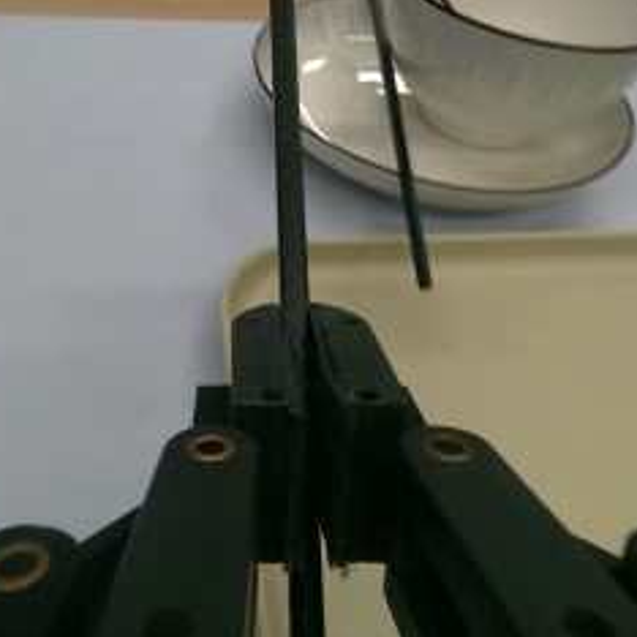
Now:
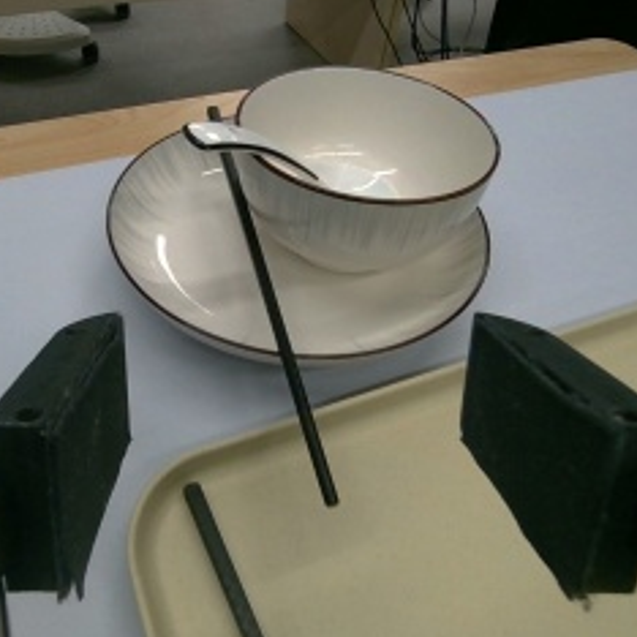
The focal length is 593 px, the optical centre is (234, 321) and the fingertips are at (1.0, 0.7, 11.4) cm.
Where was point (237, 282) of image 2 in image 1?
[369, 132]
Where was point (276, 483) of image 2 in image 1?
[370, 288]
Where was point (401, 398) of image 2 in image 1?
[509, 251]
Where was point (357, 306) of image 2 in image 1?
[482, 174]
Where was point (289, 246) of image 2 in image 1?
[427, 104]
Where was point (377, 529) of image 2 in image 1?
[456, 347]
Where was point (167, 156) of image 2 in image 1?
[318, 12]
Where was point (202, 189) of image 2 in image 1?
[346, 54]
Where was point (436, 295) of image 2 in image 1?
[563, 176]
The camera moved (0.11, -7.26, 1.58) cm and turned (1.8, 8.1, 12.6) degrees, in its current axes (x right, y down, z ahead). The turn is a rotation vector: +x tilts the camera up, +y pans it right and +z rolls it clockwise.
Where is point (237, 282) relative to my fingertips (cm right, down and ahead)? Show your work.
Match in image 1: (369, 132)
Lens distortion: small
Without the rotation = (369, 132) rotated by (-1.8, -8.1, -12.6) degrees = (242, 140)
Shift in y = 140 - 282 = -142 px
Pixels from centre = 140 - 321 = -181 px
Depth = (focal length * move down - pixels from centre * move ahead) / shift = (593 * (-7.26) - (-181) * 1.58) / (-142) = (-4305.18 - (-285.98)) / (-142) = -4019.2 / (-142) = 28.3 cm
Right of the camera = (x - centre x) * depth / focal length = (237 - 234) * 28.3 / 593 = 0.1 cm
Down from the camera = (y - centre y) * depth / focal length = (282 - 321) * 28.3 / 593 = -1.9 cm
Offset = (right, down, depth) - fingertips = (0.1, -1.9, 28.3) - (1.0, 0.7, 11.4) = (-0.9, -2.6, 16.9) cm
Is that point where the fingertips would close? no
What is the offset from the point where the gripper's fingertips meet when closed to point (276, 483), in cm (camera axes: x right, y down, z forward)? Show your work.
Match in image 1: (370, 288)
Lens distortion: small
Without the rotation = (370, 288) rotated by (-1.8, -8.1, -12.6) degrees = (276, 288)
Shift in y = 288 - 483 = -195 px
Pixels from centre = 288 - 321 = -33 px
Depth = (focal length * move down - pixels from centre * move ahead) / shift = (593 * (-7.26) - (-33) * 1.58) / (-195) = (-4305.18 - (-52.14)) / (-195) = -4253.04 / (-195) = 21.8 cm
Right of the camera = (x - centre x) * depth / focal length = (276 - 234) * 21.8 / 593 = 1.5 cm
Down from the camera = (y - centre y) * depth / focal length = (483 - 321) * 21.8 / 593 = 6.0 cm
Offset = (right, down, depth) - fingertips = (1.5, 6.0, 21.8) - (1.0, 0.7, 11.4) = (0.5, 5.3, 10.4) cm
Is that point where the fingertips would close? no
